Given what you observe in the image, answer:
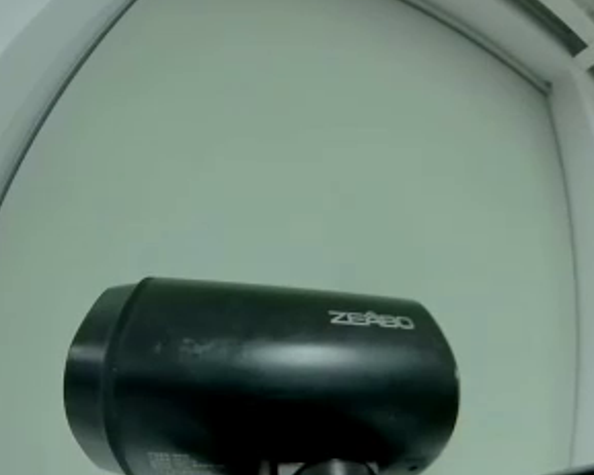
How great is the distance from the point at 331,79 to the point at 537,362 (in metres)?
0.921

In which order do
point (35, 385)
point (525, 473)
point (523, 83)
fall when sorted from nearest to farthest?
1. point (35, 385)
2. point (525, 473)
3. point (523, 83)

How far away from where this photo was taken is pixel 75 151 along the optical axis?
0.572 meters

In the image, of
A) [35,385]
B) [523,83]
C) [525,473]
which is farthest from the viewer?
[523,83]

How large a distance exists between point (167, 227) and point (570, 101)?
64.97 inches

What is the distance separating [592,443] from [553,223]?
2.415 feet

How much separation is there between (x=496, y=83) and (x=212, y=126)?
3.651ft

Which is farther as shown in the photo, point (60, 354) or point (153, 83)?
point (153, 83)

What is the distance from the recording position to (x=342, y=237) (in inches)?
24.48

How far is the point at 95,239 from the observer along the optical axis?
51.0cm

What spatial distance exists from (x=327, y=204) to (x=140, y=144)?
384 mm

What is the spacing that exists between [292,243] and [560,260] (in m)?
0.899

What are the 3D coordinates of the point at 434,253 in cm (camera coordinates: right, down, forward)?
(30.7, 2.5, 67.0)

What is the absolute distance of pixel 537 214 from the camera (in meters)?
0.875

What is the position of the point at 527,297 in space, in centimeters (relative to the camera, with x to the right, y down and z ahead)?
(62.9, 12.4, 72.0)

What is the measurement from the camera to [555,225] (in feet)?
2.958

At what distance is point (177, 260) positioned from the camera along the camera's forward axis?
52.7 centimetres

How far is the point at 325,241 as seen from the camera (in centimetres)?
60.8

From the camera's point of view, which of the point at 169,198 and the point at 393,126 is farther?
the point at 393,126

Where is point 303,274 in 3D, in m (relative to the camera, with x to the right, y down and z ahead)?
(0.011, 0.066, 0.568)

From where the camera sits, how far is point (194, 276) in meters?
0.521

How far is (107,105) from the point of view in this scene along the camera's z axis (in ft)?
2.072

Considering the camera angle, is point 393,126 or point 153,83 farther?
point 393,126
